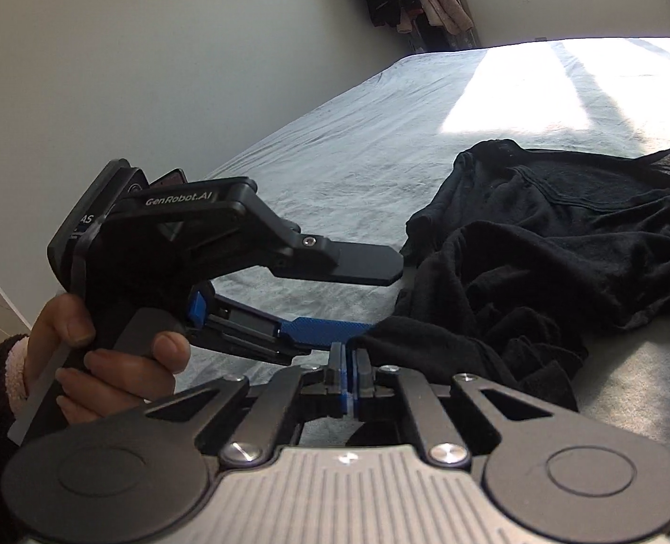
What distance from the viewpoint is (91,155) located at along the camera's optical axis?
1.268m

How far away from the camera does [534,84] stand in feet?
1.917

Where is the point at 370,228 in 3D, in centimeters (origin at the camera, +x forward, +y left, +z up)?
(39.4, -4.0, 5.0)

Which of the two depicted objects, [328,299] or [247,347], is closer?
[247,347]

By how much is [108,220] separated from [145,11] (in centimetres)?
189.1

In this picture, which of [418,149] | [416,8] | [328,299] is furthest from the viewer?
[416,8]

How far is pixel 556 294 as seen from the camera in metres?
0.174

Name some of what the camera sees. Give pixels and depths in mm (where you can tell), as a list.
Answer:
- garment (555, 246)
- bed cover (555, 84): 538 mm

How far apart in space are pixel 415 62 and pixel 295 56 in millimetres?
798

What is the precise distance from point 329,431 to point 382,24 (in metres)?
2.678

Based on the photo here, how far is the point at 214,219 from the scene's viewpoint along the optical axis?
0.125 meters

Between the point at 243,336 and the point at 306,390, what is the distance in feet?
0.379

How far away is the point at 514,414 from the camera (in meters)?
0.071

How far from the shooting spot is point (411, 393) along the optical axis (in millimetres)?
82

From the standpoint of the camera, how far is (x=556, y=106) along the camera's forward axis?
45.6 centimetres

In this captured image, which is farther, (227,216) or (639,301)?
(639,301)

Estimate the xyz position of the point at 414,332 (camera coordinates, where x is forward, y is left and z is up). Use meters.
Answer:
(0.144, -0.033, -0.026)

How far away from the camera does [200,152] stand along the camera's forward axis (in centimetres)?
161.1
